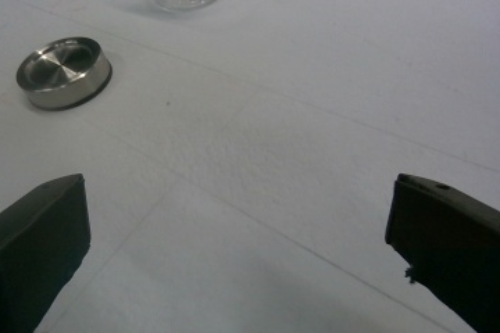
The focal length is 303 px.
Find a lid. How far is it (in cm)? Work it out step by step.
Position in the image: (64, 71)
Edge pixels: (26, 95), (103, 52)
Apparent size = √((103 - 26)² + (95 - 52)²) = 88 px
Actual size ≈ 6.8 cm
Distance = focal length × actual size / apparent size = 303 × 6.8 / 88 = 23.4 cm
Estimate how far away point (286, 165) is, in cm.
18.0
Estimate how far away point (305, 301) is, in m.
0.137
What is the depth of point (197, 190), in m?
0.180
